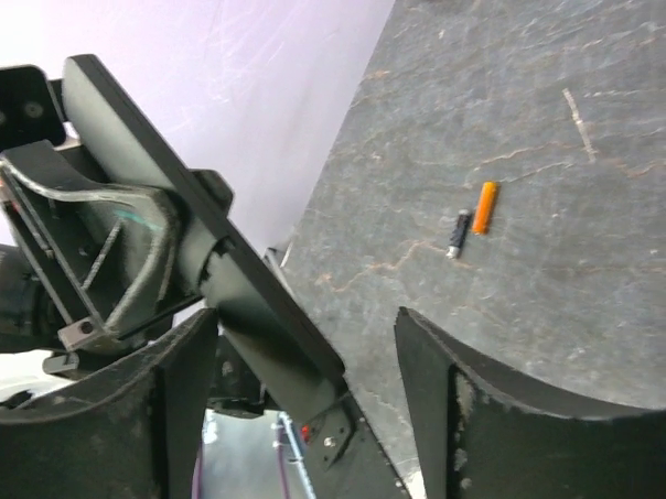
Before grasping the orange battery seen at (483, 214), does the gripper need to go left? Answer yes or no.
no

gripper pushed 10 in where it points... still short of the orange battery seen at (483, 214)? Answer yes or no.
no

